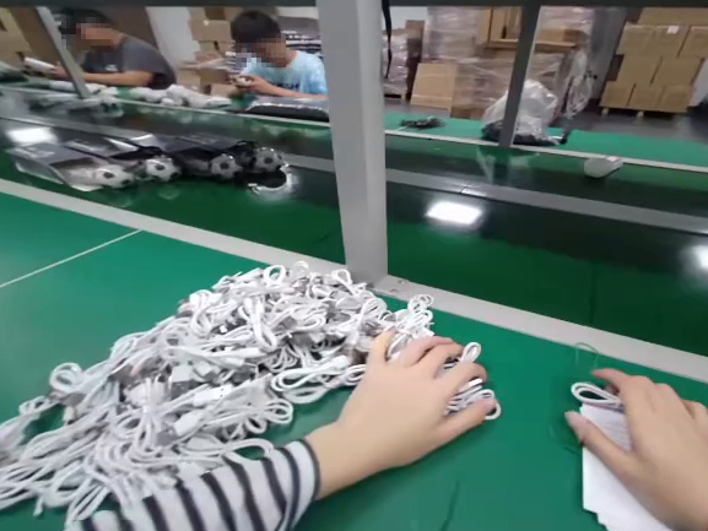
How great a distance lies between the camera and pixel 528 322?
0.428 meters

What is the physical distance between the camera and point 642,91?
3.720 m

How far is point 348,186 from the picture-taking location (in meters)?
0.391

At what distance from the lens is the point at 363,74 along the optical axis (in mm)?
294

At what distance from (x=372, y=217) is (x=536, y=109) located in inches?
31.44

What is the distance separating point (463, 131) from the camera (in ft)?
3.953

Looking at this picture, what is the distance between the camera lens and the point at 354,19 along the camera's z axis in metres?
0.260

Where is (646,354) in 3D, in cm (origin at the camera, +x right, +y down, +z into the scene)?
(29.6, 12.2, 37.1)

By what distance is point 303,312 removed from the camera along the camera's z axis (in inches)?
16.44

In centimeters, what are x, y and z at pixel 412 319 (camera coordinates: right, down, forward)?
(6.2, 7.3, 41.2)

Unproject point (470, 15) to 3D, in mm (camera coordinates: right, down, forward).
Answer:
(1092, -3235, 3186)

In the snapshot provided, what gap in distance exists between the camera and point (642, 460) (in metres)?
0.275

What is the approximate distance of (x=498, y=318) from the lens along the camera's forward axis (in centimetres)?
43.8
